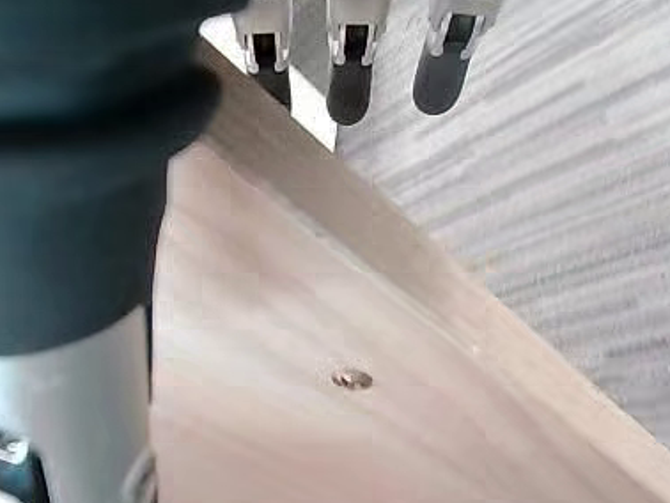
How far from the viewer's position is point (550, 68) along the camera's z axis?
0.998 meters

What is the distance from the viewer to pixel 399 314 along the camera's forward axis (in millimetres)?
109

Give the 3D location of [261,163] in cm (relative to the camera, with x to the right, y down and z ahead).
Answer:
(-1.1, -1.4, 8.6)

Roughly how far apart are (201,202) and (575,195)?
91.7cm

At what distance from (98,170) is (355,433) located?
0.399 feet

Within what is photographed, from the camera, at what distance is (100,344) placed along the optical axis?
0.210 feet

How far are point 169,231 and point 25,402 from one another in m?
0.038

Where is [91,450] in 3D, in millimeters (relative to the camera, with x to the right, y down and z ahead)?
(-33, 27, 72)

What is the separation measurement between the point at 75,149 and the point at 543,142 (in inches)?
39.32

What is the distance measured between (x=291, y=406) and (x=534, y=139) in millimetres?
922

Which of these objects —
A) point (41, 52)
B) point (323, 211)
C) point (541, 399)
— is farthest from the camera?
point (541, 399)

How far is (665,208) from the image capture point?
850 mm

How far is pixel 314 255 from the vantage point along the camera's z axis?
0.096 m

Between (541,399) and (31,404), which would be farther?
(541,399)

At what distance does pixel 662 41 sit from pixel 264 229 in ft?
3.304

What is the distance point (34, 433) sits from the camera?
2.60 inches

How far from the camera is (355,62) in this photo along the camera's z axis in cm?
19.5

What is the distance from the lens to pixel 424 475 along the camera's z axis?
0.175 meters

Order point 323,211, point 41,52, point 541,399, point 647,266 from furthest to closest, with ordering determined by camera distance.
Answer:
point 647,266
point 541,399
point 323,211
point 41,52

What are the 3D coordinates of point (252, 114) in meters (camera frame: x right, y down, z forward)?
(-0.014, -0.023, 0.092)

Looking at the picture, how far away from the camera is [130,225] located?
5.9cm

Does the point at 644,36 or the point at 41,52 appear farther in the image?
the point at 644,36

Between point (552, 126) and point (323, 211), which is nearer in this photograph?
point (323, 211)
